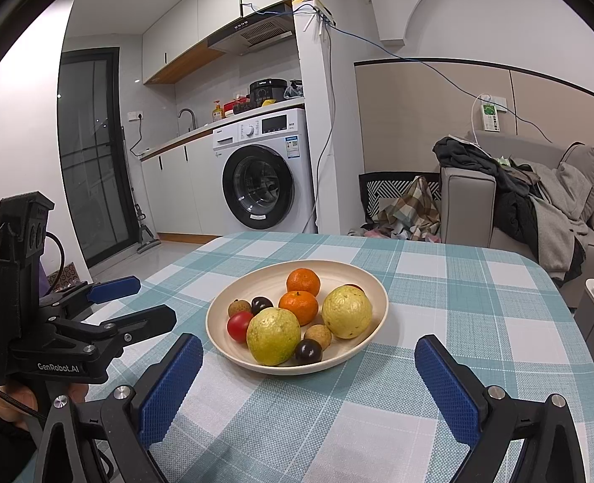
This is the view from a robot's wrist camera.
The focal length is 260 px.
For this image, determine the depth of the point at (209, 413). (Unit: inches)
about 6.7 in

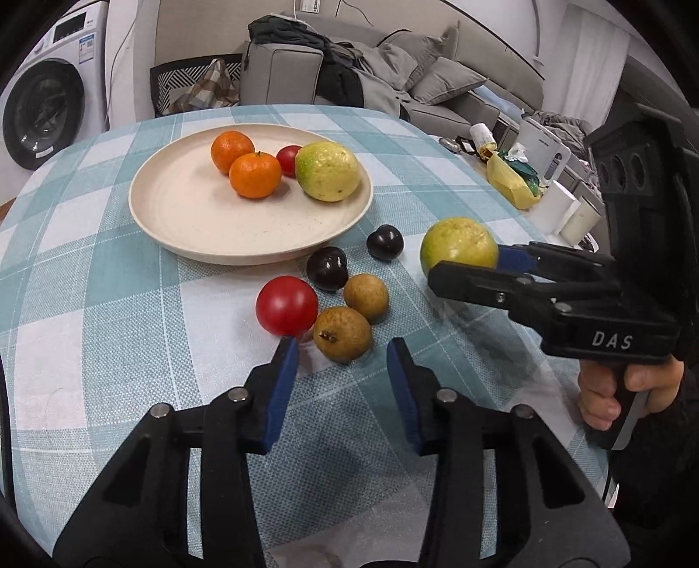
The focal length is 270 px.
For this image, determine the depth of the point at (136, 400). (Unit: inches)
about 3.6 in

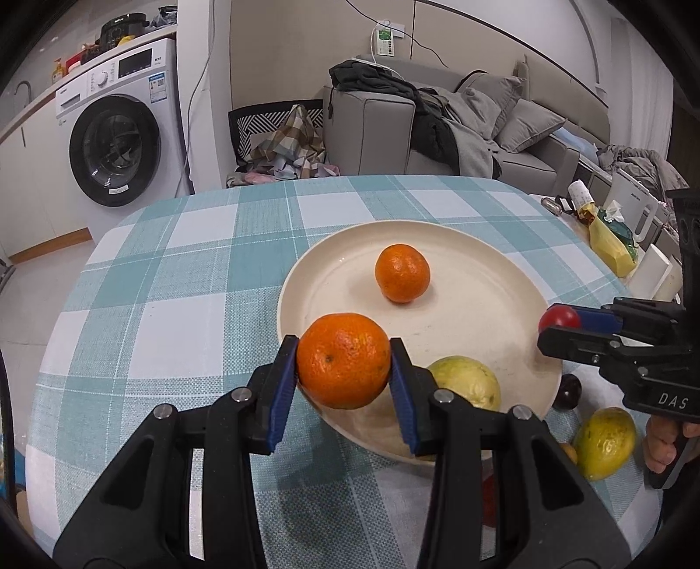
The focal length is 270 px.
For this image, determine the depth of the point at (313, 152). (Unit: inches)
about 54.4 in

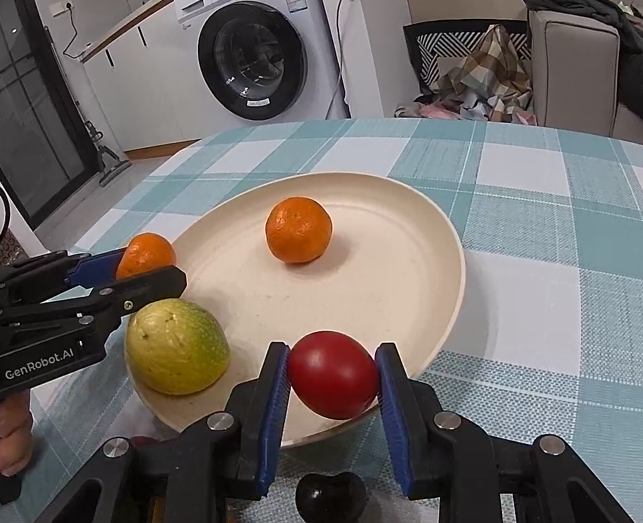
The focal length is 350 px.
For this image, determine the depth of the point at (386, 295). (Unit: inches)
about 7.4 in

